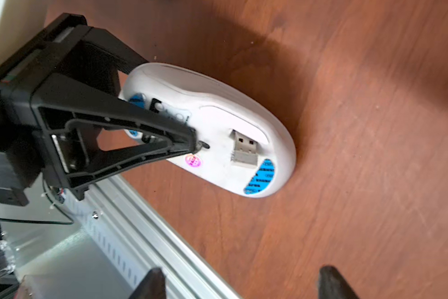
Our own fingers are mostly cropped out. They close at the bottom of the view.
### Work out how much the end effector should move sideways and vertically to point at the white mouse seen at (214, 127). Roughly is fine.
19 mm left, 7 mm up

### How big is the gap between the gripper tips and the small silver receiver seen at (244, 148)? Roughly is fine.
~81 mm

